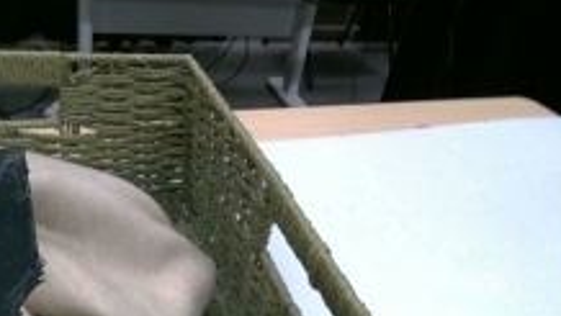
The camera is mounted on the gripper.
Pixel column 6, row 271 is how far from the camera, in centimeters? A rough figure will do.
Its depth is about 8 cm.

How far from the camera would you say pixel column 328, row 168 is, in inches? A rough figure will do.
19 in from the camera.

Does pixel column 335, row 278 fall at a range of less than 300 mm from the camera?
Yes

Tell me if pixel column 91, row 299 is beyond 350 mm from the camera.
No

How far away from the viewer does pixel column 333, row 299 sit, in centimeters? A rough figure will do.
The depth is 21 cm.

